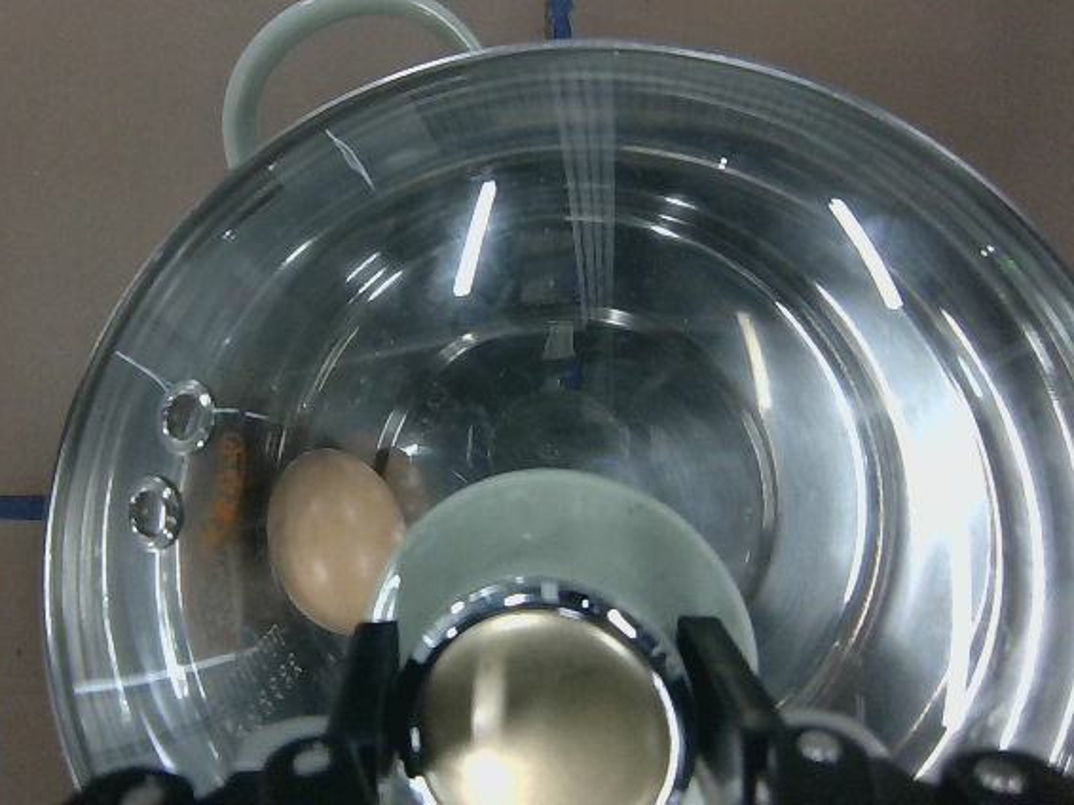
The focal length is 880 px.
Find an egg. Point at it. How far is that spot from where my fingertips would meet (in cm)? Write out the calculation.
Where the fingertips would meet: pixel (537, 673), depth ~ 16.0 cm
Egg: pixel (334, 524), depth ~ 26.0 cm
Forward = object depth - fingertip depth = 26.0 - 16.0 = 10.0 cm
Right of the fingertips ~ -5.3 cm
Down from the fingertips ~ -0.6 cm
Distance = sqrt(forward**2 + right**2 + down**2) = sqrt(10.0**2 + (-5.3)**2 + (-0.6)**2) = 11.3 cm
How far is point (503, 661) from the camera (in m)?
0.128
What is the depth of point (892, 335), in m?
0.223
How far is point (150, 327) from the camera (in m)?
0.208
